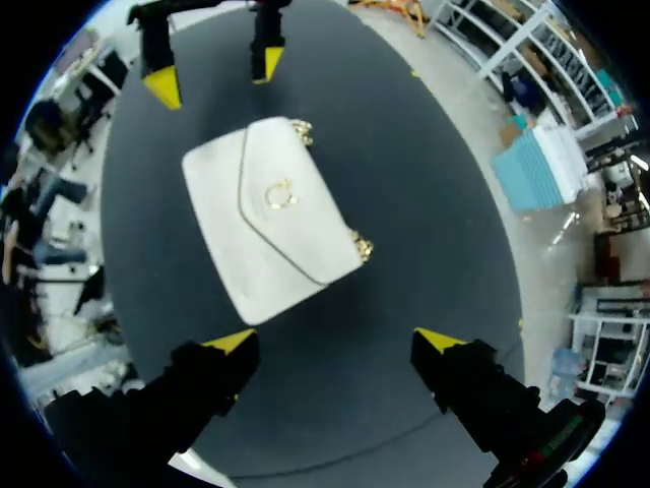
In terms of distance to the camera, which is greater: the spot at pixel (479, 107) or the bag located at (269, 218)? I think the spot at pixel (479, 107).
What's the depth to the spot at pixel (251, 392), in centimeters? About 23.0 centimeters.
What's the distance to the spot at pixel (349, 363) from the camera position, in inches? That's 9.9 inches.
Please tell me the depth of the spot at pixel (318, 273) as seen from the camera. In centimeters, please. Looks like 19.9 centimeters.
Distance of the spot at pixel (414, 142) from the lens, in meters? Its depth is about 0.296 meters.
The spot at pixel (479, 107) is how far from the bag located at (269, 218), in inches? It's about 89.5 inches.
